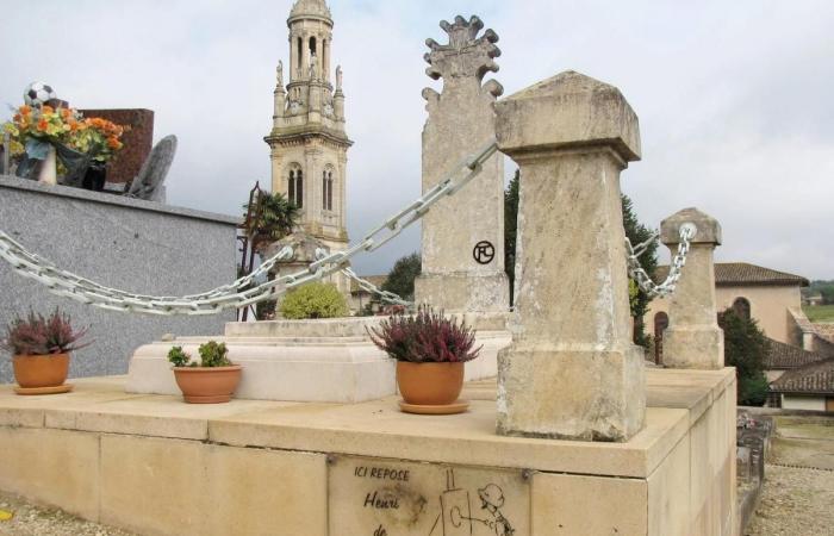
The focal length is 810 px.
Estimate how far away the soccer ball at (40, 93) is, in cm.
839.1
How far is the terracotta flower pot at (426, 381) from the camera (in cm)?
441.8
